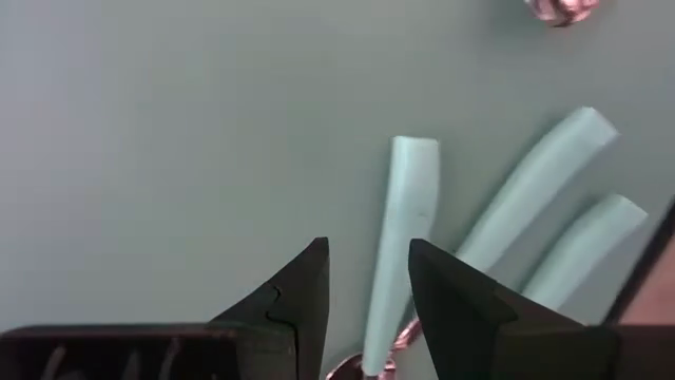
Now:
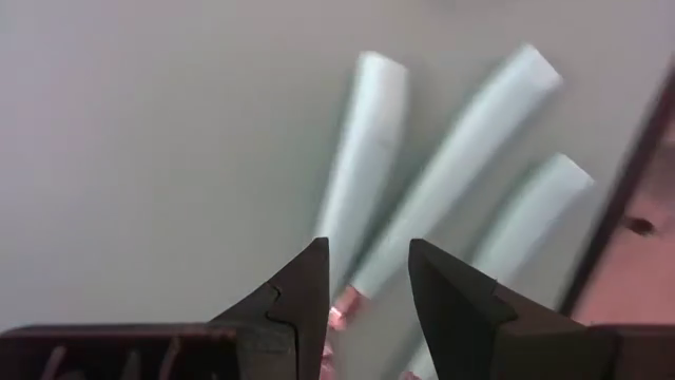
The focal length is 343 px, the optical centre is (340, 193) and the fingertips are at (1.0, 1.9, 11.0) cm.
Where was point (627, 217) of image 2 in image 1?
[668, 250]
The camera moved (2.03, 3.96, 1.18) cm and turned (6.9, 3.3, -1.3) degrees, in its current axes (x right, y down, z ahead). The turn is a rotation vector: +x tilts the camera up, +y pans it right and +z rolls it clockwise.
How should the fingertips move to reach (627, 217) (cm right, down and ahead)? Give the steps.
Same point in image 1: (668, 250)
Lens distortion: small
Corrected for the turn = (668, 250) rotated by (-6.9, -3.3, 1.3) degrees = (639, 297)
Shift in y = 297 - 217 = 80 px
Pixels from centre = 297 - 193 = 104 px
Depth = (focal length * move down - pixels from centre * move ahead) / shift = (343 * 3.96 - 104 * 1.18) / 80 = (1358.28 - 122.72) / 80 = 1235.56 / 80 = 15.4 cm
Right of the camera ≈ 13.1 cm
Down from the camera ≈ 1.1 cm
From the fingertips = (right, down, depth) - fingertips = (13.1, 1.1, 15.4) - (1.0, 1.9, 11.0) = (12.1, -0.8, 4.4) cm
Is that point where the fingertips would close? no
